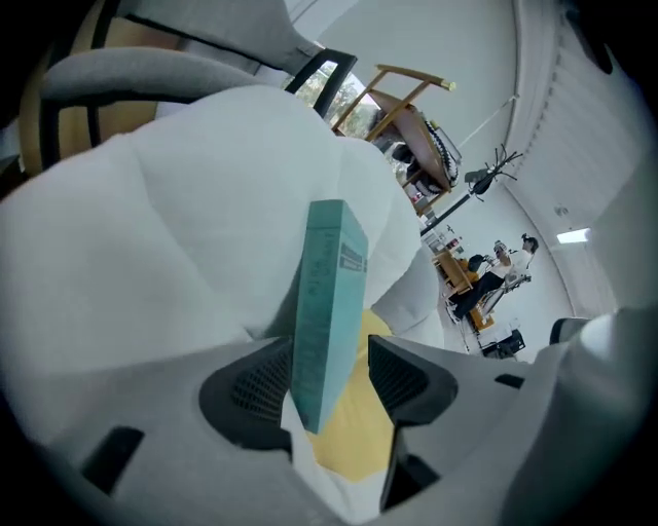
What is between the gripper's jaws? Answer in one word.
Box
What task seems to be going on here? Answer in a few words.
Picking up or placing a teal box.
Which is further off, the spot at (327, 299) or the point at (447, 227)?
The point at (447, 227)
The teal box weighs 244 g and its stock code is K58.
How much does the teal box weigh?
The teal box weighs 244 g.
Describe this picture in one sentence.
A gripper with dark fingertips is at a teal box on a puffy white surface, with chairs and people in a bright room in the background.
